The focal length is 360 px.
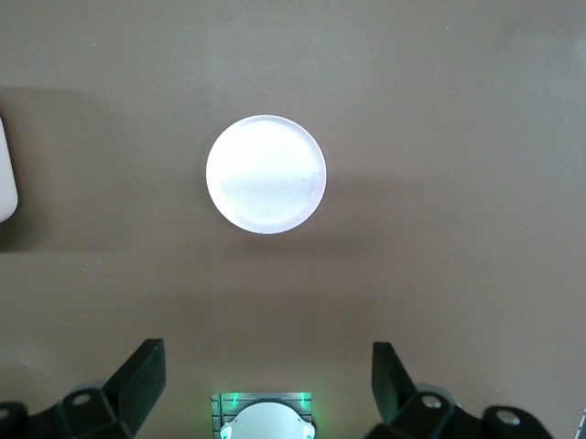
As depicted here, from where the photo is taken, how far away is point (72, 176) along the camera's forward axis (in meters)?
0.556

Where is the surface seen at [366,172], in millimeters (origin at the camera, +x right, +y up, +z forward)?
(114, 78, 568)

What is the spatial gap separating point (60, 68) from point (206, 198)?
0.914ft

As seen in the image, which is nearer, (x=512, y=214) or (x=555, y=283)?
(x=512, y=214)

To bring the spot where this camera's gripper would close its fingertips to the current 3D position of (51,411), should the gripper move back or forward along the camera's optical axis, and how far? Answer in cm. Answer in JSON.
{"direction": "back", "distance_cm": 5.7}

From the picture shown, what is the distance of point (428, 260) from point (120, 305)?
54.7 centimetres

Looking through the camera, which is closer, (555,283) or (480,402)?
(555,283)

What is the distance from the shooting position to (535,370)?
2.271 feet

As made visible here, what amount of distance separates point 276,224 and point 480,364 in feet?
1.605

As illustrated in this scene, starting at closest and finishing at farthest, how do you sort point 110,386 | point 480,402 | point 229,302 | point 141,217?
point 110,386 → point 141,217 → point 229,302 → point 480,402

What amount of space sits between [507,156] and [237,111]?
0.435 metres

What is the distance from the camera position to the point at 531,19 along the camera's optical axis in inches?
20.03

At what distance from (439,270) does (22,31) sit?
2.423ft

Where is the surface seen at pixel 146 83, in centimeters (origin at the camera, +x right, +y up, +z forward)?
(-22.0, 20.3, 51.9)

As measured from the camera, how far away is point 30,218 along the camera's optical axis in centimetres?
57.4

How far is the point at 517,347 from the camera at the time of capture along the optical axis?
67.5cm

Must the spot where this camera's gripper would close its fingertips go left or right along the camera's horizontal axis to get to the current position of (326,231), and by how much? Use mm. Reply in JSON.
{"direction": "right", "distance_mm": 63}

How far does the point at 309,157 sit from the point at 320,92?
9.8 cm

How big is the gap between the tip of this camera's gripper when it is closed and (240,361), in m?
0.550

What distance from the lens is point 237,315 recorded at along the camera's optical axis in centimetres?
63.7

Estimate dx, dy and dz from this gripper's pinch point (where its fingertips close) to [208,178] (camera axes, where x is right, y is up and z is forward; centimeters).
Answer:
(-12.3, 12.5, 38.1)

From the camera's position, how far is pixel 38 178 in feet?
1.820

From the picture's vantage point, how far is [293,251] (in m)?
0.603

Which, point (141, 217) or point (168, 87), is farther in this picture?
point (141, 217)

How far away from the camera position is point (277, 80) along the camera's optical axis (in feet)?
1.716

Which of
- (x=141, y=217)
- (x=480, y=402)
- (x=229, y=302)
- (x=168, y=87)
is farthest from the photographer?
(x=480, y=402)

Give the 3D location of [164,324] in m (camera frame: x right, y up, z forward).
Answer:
(-0.237, -0.186, 0.638)
